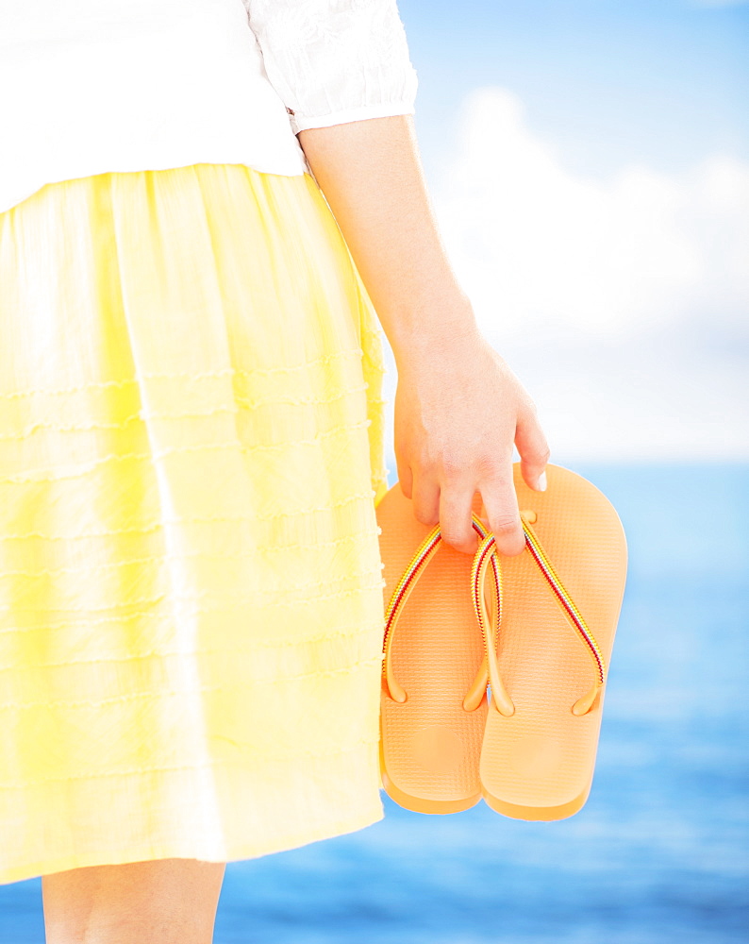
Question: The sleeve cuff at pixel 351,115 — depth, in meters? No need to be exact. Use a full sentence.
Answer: Seen from the camera, the sleeve cuff at pixel 351,115 lies at a depth of 0.93 m.

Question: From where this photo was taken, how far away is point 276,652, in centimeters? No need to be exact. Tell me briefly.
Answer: The distance from the camera to point 276,652 is 87 cm.

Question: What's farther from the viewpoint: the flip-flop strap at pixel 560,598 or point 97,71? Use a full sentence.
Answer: Given the flip-flop strap at pixel 560,598 and point 97,71, the farther one from the lens is the flip-flop strap at pixel 560,598.

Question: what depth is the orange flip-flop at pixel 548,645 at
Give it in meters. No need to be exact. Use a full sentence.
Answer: The orange flip-flop at pixel 548,645 is at a depth of 1.09 m.

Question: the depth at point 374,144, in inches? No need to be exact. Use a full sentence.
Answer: Seen from the camera, point 374,144 lies at a depth of 37 in.

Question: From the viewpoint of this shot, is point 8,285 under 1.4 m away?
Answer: Yes

